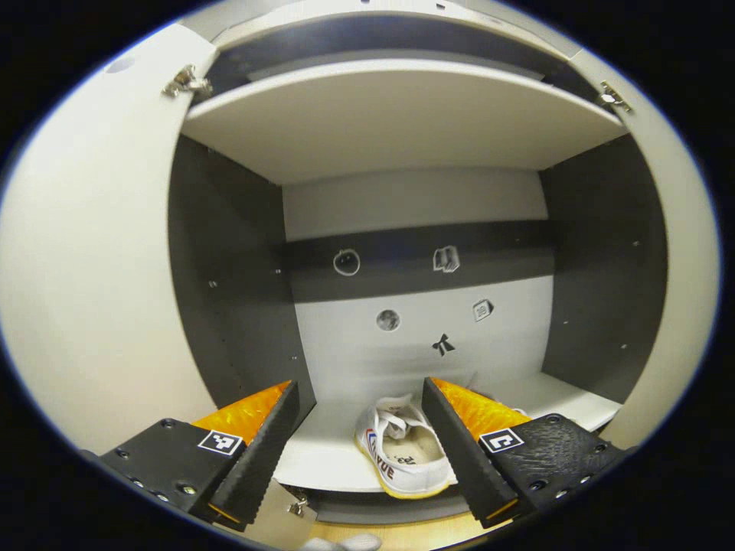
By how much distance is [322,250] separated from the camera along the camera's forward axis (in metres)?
0.378

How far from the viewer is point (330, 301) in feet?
1.261

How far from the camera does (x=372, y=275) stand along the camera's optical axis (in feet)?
1.242

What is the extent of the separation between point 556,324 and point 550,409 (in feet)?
0.586

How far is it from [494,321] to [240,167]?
1.540 feet

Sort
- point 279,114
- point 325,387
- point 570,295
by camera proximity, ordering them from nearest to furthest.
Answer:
point 279,114
point 570,295
point 325,387

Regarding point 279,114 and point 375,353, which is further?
point 375,353

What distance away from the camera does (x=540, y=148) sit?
0.816ft

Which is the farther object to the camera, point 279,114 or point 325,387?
point 325,387

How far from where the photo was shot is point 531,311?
375 millimetres

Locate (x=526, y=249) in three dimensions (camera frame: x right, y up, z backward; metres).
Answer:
(0.280, 0.052, -0.365)

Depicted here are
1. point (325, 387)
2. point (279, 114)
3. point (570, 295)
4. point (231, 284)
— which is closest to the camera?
point (279, 114)

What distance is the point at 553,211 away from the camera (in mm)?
329

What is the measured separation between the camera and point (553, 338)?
34.9 cm

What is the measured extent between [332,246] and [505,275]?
29.5cm

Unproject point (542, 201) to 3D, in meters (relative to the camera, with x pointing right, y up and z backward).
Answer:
(0.326, 0.157, -0.351)

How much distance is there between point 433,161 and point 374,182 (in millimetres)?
104

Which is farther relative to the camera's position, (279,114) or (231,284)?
(231,284)

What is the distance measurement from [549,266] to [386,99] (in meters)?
0.406

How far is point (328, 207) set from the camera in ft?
1.221

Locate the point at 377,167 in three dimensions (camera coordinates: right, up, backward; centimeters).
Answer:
(1.5, 19.3, -35.2)

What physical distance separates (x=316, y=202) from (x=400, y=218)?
0.138 m

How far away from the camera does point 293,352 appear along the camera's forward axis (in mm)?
354
